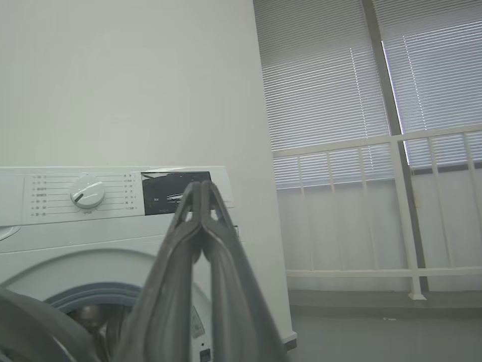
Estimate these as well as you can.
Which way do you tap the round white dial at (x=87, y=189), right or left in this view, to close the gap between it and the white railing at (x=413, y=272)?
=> right
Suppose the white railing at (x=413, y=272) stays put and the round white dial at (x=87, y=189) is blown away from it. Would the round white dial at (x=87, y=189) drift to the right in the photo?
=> no
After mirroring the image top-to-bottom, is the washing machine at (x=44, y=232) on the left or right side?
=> left
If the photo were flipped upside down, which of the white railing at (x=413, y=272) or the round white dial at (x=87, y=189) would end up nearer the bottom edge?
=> the round white dial
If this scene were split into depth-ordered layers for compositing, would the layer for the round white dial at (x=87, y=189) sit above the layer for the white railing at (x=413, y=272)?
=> yes
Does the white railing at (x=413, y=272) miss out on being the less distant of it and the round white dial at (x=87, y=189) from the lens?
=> yes
